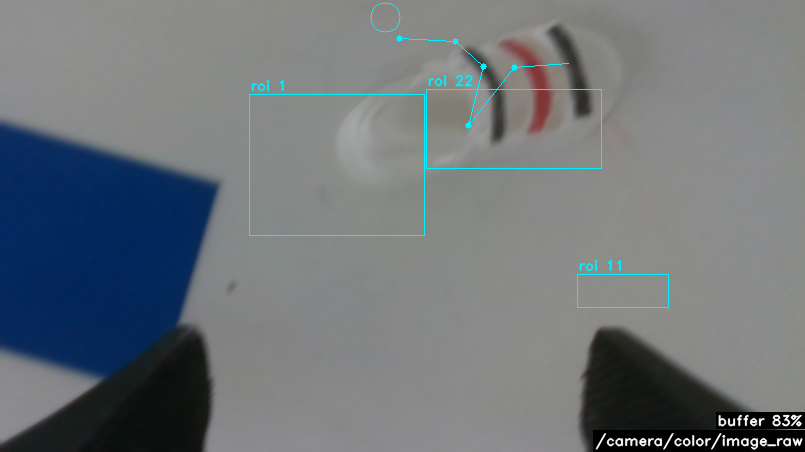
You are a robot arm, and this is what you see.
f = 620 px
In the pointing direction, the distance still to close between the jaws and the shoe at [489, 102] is 139 millimeters.
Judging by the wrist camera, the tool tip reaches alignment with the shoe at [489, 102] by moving up.
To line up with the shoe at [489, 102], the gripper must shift right.
